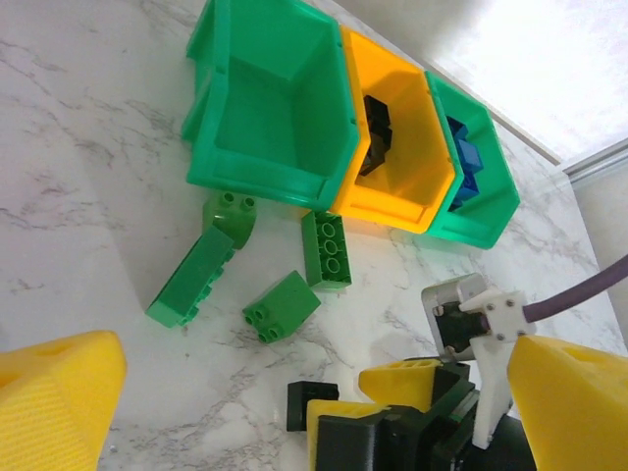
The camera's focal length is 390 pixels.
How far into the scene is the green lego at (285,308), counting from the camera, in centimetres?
It's 26.3cm away.

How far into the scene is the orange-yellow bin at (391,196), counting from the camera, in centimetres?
It's 35.4cm away.

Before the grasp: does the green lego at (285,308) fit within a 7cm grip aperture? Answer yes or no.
Yes.

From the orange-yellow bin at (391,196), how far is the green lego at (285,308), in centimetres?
Somewhere around 15.4cm.

